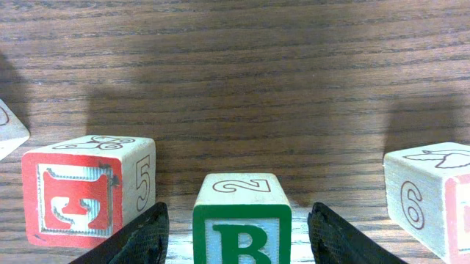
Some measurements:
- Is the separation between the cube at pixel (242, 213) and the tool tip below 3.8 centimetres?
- yes
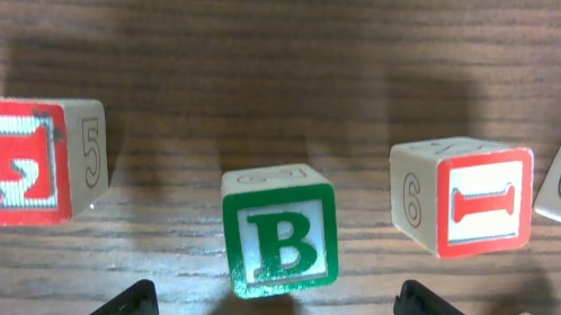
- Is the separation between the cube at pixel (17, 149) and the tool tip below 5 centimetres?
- no
